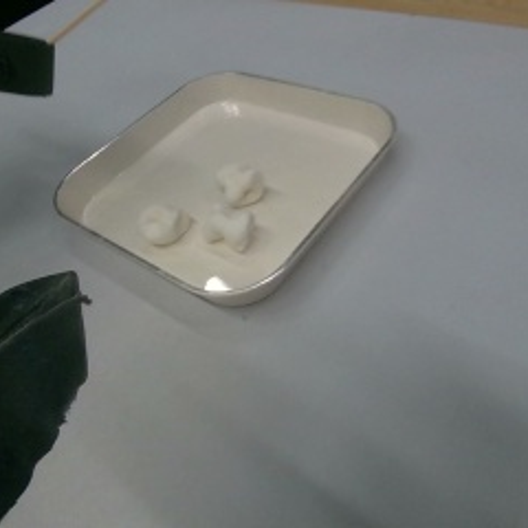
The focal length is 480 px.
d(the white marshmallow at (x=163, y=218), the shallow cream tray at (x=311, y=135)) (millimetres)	104
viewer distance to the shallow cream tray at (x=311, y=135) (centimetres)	28
